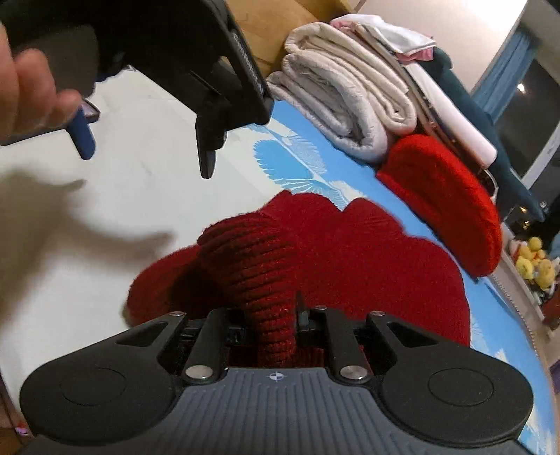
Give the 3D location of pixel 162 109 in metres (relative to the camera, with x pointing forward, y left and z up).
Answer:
(0.397, 0.202, 0.224)

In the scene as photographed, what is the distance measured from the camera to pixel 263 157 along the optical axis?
45.8 centimetres

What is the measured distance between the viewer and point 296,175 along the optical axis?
0.473m

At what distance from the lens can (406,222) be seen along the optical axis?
2.282 ft

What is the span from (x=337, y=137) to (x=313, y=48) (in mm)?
437

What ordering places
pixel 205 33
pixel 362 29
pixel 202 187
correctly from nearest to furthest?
pixel 205 33, pixel 202 187, pixel 362 29

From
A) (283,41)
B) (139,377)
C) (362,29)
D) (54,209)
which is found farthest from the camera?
(283,41)

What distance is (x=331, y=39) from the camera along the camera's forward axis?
81.4 cm

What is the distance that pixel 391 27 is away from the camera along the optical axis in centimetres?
78.4

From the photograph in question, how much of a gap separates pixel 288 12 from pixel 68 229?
1.082 meters

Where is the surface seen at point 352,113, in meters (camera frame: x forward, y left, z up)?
(0.813, -0.264, 0.424)

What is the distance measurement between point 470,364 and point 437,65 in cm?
120.8

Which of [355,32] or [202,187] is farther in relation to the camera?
[355,32]

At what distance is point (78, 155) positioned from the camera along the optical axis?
0.224 metres

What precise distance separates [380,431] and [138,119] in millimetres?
439

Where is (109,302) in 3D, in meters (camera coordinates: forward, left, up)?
(0.155, 0.119, -0.048)

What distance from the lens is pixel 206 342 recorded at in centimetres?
7.2

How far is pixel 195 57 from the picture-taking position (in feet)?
0.399

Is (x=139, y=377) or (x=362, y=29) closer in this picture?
(x=139, y=377)

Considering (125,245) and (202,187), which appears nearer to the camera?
(125,245)

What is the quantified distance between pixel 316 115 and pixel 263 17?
44.6cm

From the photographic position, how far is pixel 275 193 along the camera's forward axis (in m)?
0.385

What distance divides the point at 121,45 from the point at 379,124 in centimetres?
85.9
